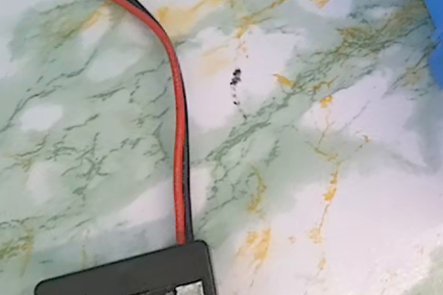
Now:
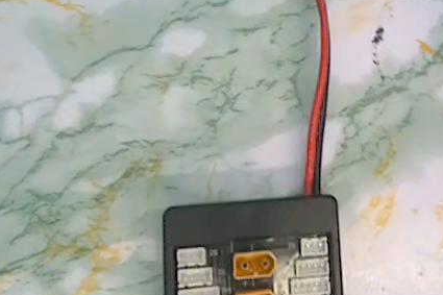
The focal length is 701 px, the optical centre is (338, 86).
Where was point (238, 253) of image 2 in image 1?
out of view
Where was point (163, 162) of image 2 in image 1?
[34, 238]
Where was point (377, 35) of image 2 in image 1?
[235, 77]
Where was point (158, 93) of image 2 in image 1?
[22, 171]
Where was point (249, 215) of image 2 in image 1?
[121, 274]
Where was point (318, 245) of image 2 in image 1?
[193, 291]
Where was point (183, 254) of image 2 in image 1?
out of view
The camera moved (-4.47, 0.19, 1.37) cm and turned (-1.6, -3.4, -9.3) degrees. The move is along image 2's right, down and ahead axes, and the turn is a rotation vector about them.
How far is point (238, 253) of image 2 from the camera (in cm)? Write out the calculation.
Same point in image 1: out of view, so can't triangulate
Depth by eye ~ 27.1 cm
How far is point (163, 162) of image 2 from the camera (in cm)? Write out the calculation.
Same point in image 1: (34, 238)
Lens distortion: small, but non-square pixels can throw off triangulation
Depth by eye ~ 29.1 cm
